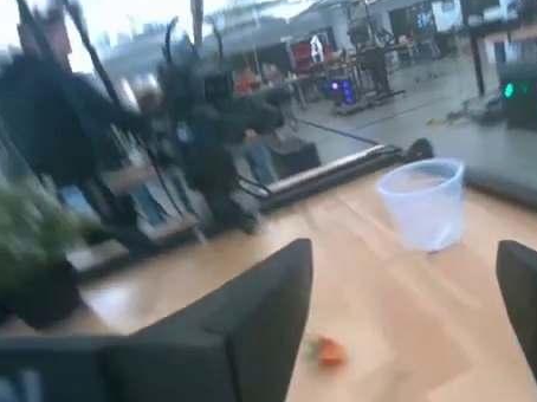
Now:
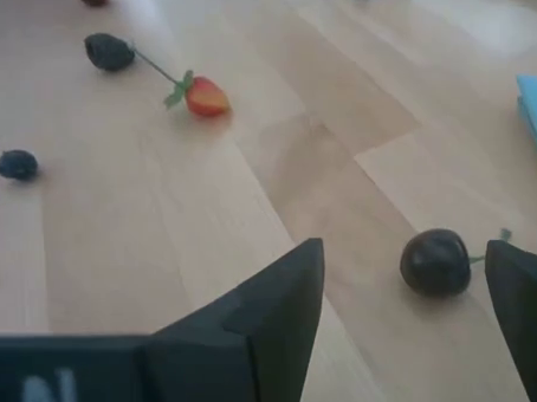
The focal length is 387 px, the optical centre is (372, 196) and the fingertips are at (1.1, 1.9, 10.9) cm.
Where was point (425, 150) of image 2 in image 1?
[477, 387]
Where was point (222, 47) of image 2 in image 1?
[339, 306]
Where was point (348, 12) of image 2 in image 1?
[423, 266]
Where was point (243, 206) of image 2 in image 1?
out of view
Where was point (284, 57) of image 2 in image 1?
[379, 311]
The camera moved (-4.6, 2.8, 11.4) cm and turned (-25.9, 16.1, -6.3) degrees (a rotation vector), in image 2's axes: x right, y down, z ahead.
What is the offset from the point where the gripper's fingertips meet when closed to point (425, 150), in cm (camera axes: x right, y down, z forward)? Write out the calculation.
Same point in image 1: (477, 387)
Lens distortion: small
Without the rotation = (477, 387) rotated by (25.9, -16.1, 6.3) degrees = (350, 199)
Parallax in x = 350 - 425 = -75 px
Pixels from centre = 350 - 372 = -22 px
Depth = (focal length × move right - pixels from centre × move ahead) / parallax = (387 × (-4.6) - (-22) × 11.4) / (-75) = (-1780.2 - (-250.8)) / (-75) = -1529.4 / (-75) = 20.4 cm
Right of the camera = (x - centre x) × depth / focal length = (425 - 372) × 20.4 / 387 = 2.8 cm
Down from the camera = (y - centre y) × depth / focal length = (150 - 196) × 20.4 / 387 = -2.4 cm
Offset = (right, down, depth) - fingertips = (2.8, -2.4, 20.4) - (1.1, 1.9, 10.9) = (1.7, -4.3, 9.5) cm
If I closed now, would that point be between the fingertips? no
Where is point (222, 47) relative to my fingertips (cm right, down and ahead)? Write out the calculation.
Same point in image 1: (339, 306)
Lens distortion: small
Without the rotation = (339, 306) rotated by (25.9, -16.1, 6.3) degrees = (221, 117)
Parallax in y = 117 - 47 = 70 px
Pixels from centre = 117 - 196 = -79 px
Depth = (focal length × move down - pixels from centre × move ahead) / parallax = (387 × 2.8 - (-79) × 11.4) / 70 = (1083.6 - (-900.6)) / 70 = 1984.2 / 70 = 28.3 cm
Right of the camera = (x - centre x) × depth / focal length = (222 - 372) × 28.3 / 387 = -11.0 cm
Down from the camera = (y - centre y) × depth / focal length = (47 - 196) × 28.3 / 387 = -10.9 cm
Offset = (right, down, depth) - fingertips = (-11.0, -10.9, 28.3) - (1.1, 1.9, 10.9) = (-12.1, -12.8, 17.4) cm
If I closed now, would that point be between the fingertips? no
